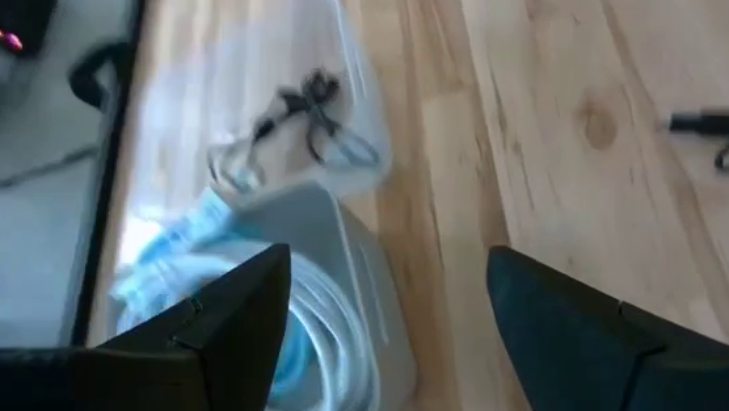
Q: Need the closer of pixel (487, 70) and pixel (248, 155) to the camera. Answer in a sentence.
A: Pixel (487, 70) is nearer.
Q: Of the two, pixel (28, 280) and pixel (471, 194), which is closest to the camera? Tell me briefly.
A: Pixel (471, 194).
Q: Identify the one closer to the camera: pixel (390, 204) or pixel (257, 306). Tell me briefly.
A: Pixel (257, 306), it seems.
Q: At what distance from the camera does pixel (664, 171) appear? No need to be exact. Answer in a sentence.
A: That's 245 millimetres.
